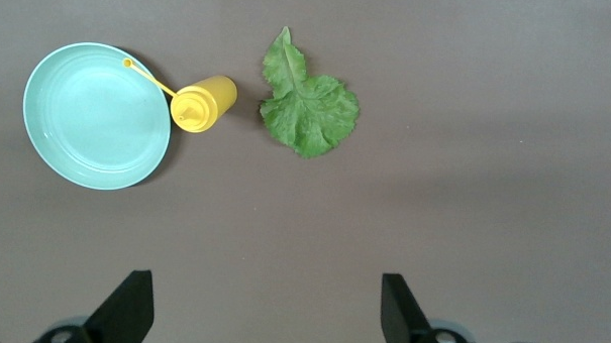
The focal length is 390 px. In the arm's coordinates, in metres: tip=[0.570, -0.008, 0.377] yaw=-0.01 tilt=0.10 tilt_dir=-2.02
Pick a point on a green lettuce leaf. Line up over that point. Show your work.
Green lettuce leaf: pixel (310, 113)
Spot straight below the gripper: (296, 128)
Gap right in the picture ≈ 0.018 m
Gap up in the picture ≈ 0.020 m
Picture right, in the arm's axes = (cos(yaw), sin(yaw)) = (cos(-0.01), sin(-0.01)) = (1.000, -0.010)
Picture up, in the arm's axes = (-sin(yaw), cos(yaw)) = (0.010, 1.000)
Move = gap right * picture right + gap up * picture up = 0.018 * (1.000, -0.010) + 0.020 * (0.010, 1.000) = (0.018, 0.020) m
Target = tip + move = (0.570, -0.008) + (0.018, 0.020) = (0.588, 0.012) m
Distance to move = sqrt(0.018^2 + 0.020^2) = 0.027 m
Already lined up (within 0.02 m)? 0.027 >= 0.02, so no
